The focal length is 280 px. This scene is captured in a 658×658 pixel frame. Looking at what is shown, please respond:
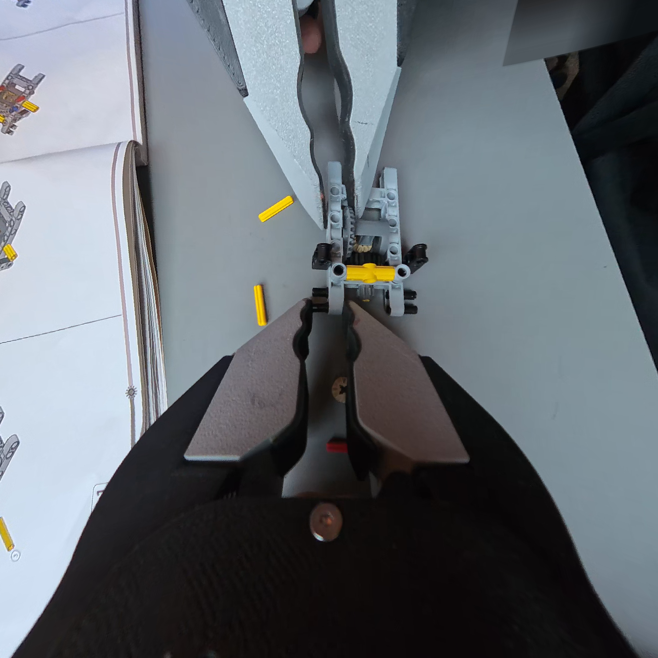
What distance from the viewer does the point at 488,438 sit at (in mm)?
68

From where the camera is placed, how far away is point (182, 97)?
19.7 centimetres

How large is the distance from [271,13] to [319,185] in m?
0.059

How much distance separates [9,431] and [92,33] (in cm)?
28.5

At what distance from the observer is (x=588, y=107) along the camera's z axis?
0.181 metres

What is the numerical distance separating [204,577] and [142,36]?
338 mm

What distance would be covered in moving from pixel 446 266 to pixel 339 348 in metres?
0.077

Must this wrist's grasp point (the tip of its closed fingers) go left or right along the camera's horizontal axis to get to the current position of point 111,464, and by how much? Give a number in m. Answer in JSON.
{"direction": "left", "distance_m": 0.106}

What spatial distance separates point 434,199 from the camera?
16.9 centimetres

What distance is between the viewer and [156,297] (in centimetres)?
16.0

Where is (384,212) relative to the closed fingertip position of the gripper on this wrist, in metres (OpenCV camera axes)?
(0.031, -0.050, 0.002)

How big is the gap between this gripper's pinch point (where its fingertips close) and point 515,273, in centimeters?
10.7

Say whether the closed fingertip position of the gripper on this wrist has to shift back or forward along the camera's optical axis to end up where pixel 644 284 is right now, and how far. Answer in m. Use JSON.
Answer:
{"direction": "forward", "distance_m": 0.022}

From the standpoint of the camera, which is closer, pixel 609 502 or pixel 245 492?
pixel 245 492

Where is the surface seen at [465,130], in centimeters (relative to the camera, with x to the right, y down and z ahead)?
(8.9, -13.0, 18.0)

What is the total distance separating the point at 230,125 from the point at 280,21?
0.102 m

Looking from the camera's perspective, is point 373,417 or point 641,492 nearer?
point 373,417

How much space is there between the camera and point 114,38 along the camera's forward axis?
20.6 cm

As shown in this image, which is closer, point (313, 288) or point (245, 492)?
point (245, 492)

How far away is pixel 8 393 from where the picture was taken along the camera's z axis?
0.482 feet

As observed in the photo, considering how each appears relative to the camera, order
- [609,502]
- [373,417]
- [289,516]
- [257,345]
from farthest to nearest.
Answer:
[609,502] → [257,345] → [373,417] → [289,516]

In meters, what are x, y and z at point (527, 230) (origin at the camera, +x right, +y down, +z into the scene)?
(0.116, -0.058, 0.161)

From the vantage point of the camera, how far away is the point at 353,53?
10.9cm

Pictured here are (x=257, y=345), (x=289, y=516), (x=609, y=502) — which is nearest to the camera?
(x=289, y=516)

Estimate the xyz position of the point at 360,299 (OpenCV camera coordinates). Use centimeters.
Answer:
(1.8, -1.7, 15.4)

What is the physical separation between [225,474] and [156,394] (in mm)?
110

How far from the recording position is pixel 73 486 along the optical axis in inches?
5.30
